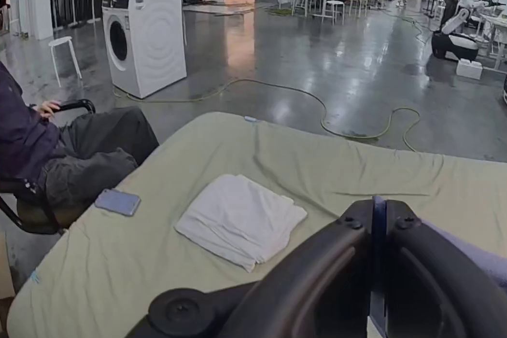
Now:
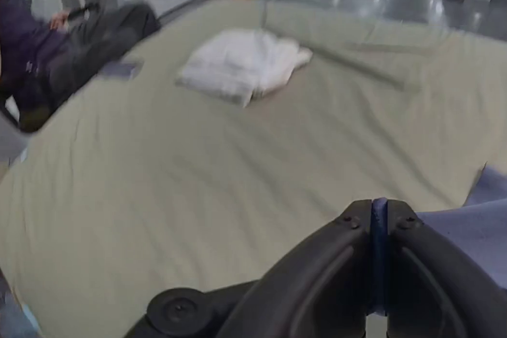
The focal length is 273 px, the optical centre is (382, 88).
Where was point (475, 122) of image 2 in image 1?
hidden
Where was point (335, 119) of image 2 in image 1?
hidden
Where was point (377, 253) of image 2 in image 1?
on the gripper
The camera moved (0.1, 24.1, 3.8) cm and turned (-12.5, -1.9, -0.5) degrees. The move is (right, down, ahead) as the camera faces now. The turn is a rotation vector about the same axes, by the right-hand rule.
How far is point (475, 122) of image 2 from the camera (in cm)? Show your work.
Same point in image 1: hidden, so can't triangulate
Depth by eye ≈ 53.5 cm
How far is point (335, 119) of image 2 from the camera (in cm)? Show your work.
Same point in image 1: hidden, so can't triangulate
Depth by eye ≈ 49.0 cm
